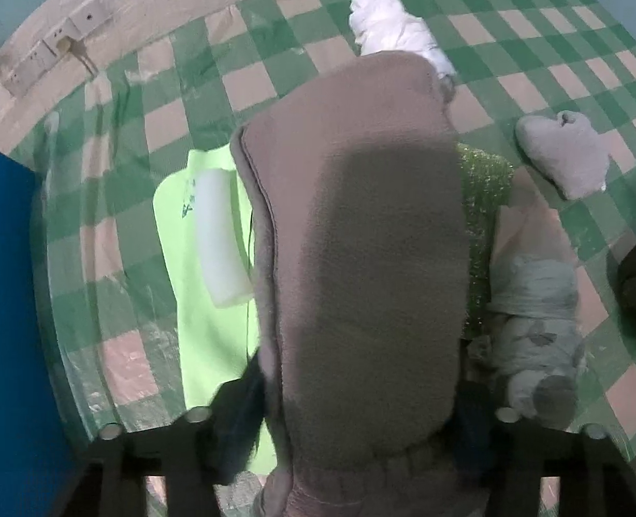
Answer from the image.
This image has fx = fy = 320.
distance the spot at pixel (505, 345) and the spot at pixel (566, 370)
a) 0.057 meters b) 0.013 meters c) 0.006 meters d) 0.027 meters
d) 0.027 meters
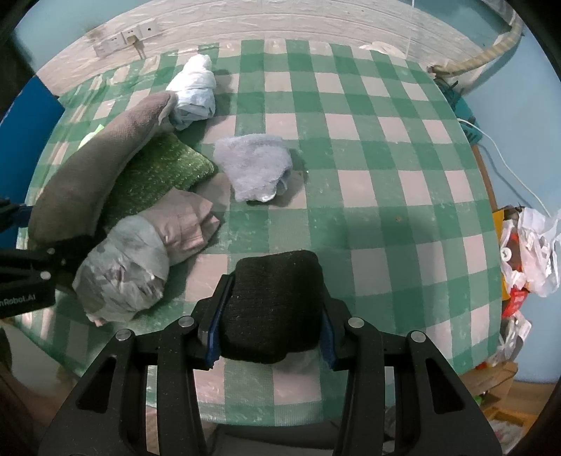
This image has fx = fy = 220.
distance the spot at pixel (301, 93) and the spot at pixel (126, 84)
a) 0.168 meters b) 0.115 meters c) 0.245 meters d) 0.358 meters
c) 0.245 meters
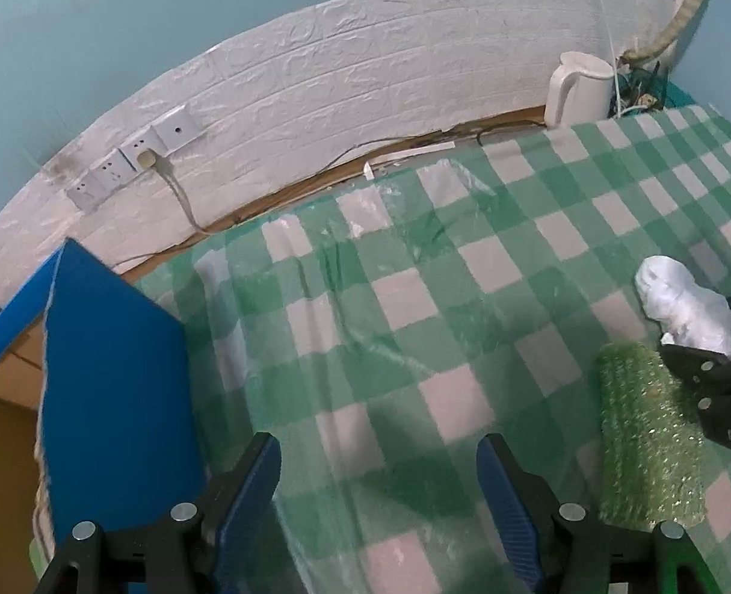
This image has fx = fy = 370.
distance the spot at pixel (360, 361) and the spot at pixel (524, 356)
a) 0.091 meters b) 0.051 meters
a) 0.091 meters
